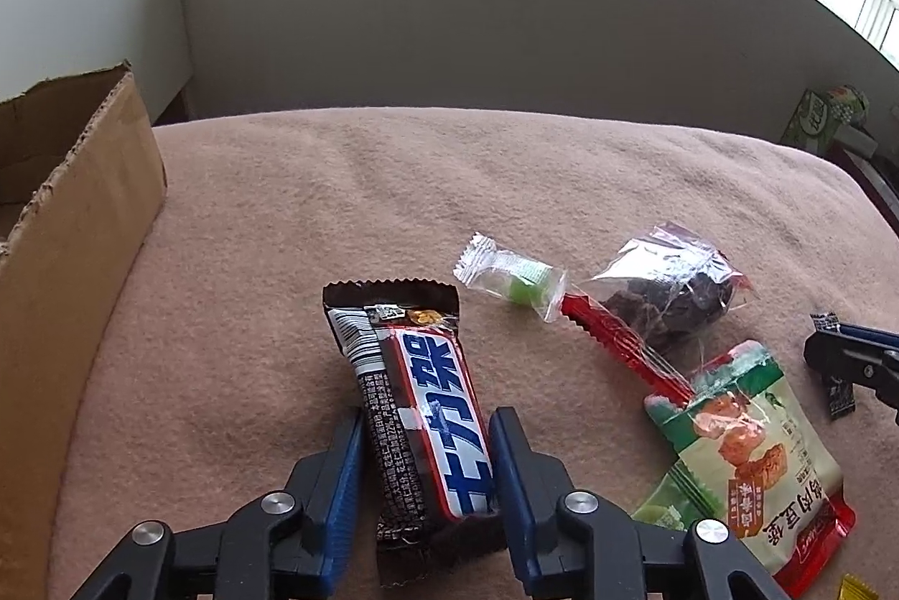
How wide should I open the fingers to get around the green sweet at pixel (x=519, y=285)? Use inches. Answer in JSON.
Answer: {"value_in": 0.6}
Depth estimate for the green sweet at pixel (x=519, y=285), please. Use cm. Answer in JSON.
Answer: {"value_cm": 14.6}
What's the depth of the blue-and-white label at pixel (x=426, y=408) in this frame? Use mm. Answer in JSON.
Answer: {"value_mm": 108}
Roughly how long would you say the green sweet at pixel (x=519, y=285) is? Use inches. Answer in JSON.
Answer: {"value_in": 1.5}
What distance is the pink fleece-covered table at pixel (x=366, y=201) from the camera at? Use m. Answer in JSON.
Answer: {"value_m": 0.178}
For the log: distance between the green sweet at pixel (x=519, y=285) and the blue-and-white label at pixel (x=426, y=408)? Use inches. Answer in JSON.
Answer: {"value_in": 2.3}
